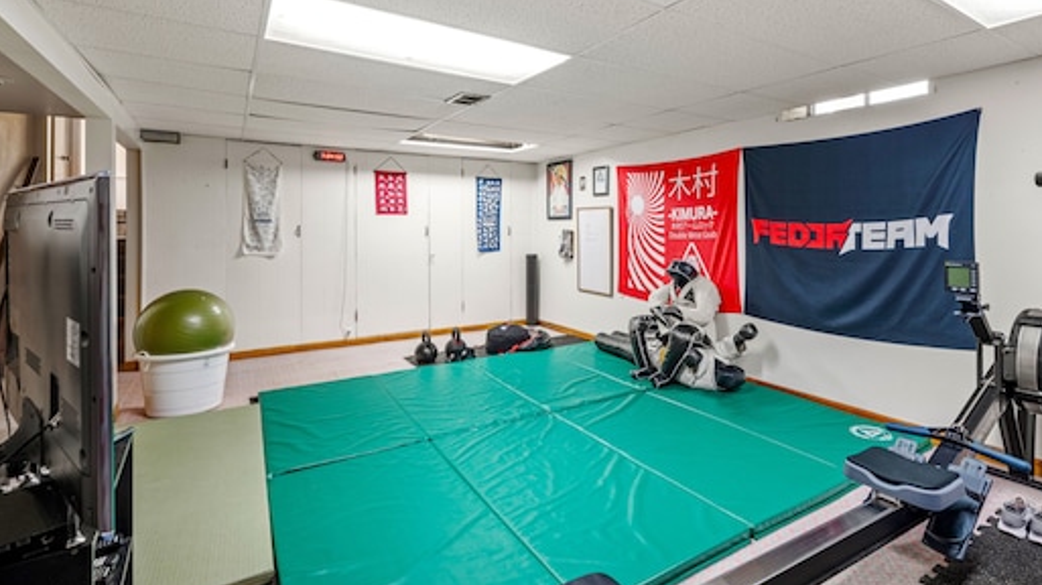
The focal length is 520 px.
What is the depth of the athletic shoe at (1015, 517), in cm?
248.2
